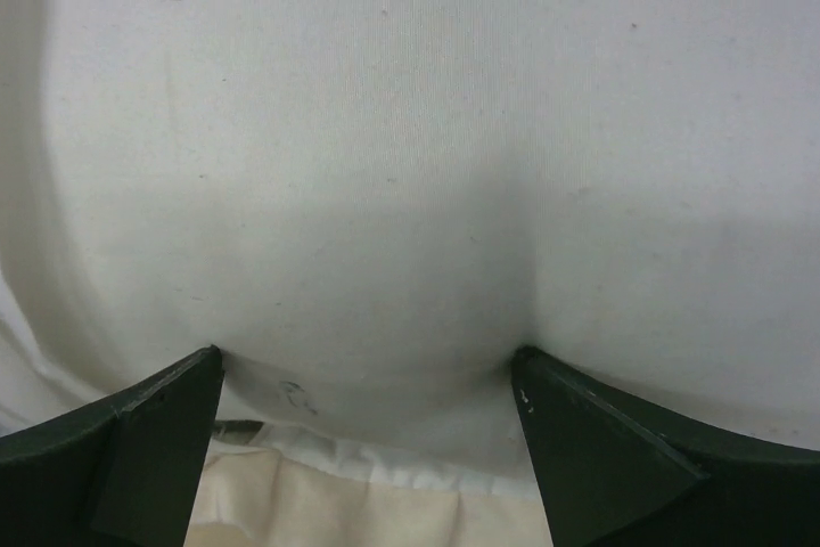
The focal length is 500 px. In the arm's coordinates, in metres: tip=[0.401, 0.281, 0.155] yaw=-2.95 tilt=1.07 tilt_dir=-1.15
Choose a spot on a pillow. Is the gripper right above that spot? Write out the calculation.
Pillow: at (369, 228)
Going straight down, the gripper lands at: (366, 368)
Offset right in the image: about 0.015 m
Offset up in the image: about 0.033 m
Image right, in the arm's axes = (cos(yaw), sin(yaw)) = (cos(-2.95), sin(-2.95)) = (-0.982, -0.190)
Image up, in the arm's axes = (-sin(yaw), cos(yaw)) = (0.190, -0.982)
Move = offset right * image right + offset up * image up = 0.015 * (-0.982, -0.190) + 0.033 * (0.190, -0.982) = (-0.008, -0.035) m
Goal = tip + move = (0.401, 0.281) + (-0.008, -0.035) = (0.393, 0.246) m
Length of the move = sqrt((-0.008)^2 + (-0.035)^2) = 0.036 m
Lined up (within 0.02 m)? 0.036 >= 0.02, so no
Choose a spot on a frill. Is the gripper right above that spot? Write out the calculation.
Frill: at (336, 500)
Going straight down, the gripper lands at: (366, 368)
Offset right in the image: about -0.059 m
Offset up in the image: about -0.061 m
Image right, in the arm's axes = (cos(yaw), sin(yaw)) = (cos(-2.95), sin(-2.95)) = (-0.982, -0.190)
Image up, in the arm's axes = (-sin(yaw), cos(yaw)) = (0.190, -0.982)
Move = offset right * image right + offset up * image up = -0.059 * (-0.982, -0.190) + (-0.061) * (0.190, -0.982) = (0.046, 0.071) m
Goal = tip + move = (0.401, 0.281) + (0.046, 0.071) = (0.447, 0.352) m
Length of the move = sqrt(0.046^2 + 0.071^2) = 0.085 m
Lined up (within 0.02 m)? 0.085 >= 0.02, so no
